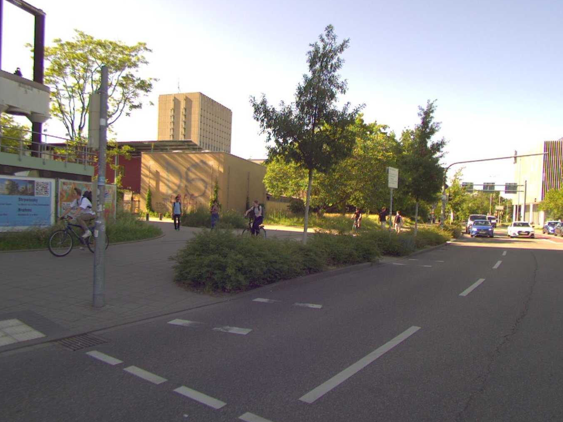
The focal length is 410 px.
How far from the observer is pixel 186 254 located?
28.3 ft

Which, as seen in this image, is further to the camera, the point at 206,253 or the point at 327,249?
the point at 327,249

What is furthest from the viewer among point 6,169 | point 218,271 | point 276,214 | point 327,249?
point 276,214

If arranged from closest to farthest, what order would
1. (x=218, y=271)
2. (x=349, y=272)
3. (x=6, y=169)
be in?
(x=218, y=271)
(x=349, y=272)
(x=6, y=169)

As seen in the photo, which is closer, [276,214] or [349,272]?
[349,272]

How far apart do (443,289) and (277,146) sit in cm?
579

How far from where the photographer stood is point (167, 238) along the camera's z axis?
15.7 metres

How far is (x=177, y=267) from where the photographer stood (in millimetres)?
8479

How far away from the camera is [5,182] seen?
12.6 metres

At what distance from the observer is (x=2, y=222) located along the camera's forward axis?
1251 cm

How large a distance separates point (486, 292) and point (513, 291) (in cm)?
67

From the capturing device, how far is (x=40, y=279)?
24.1 ft

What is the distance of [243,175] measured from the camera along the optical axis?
39345 millimetres

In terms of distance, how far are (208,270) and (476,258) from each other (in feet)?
38.9

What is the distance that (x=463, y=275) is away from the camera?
36.7 feet

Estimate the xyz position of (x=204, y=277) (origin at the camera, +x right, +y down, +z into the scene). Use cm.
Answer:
(-146, 122, 777)

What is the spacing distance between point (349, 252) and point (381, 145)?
69.2ft

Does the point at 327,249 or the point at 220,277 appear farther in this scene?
the point at 327,249

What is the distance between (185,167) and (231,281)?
30.0m

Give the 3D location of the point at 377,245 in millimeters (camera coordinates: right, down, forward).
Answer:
(3041, 1064, 13446)

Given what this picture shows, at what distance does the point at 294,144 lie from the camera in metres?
10.2

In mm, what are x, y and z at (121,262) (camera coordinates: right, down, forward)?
(-3824, 1179, 9697)

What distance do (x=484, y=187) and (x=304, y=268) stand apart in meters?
71.1
